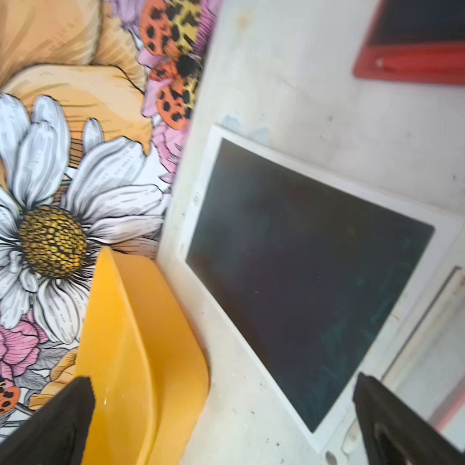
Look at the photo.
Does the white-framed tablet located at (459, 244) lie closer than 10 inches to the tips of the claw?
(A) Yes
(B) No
A
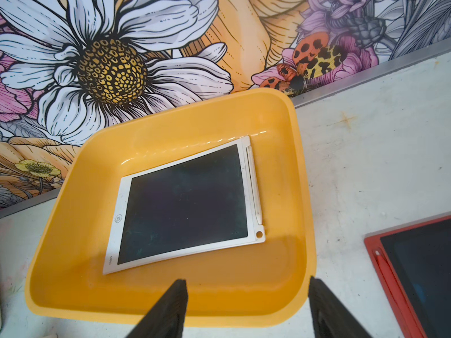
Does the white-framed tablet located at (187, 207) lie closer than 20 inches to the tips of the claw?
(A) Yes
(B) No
A
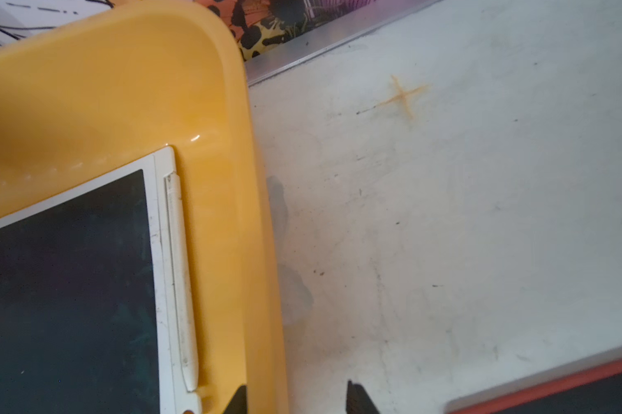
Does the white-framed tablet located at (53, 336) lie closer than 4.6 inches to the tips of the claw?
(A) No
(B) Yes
A
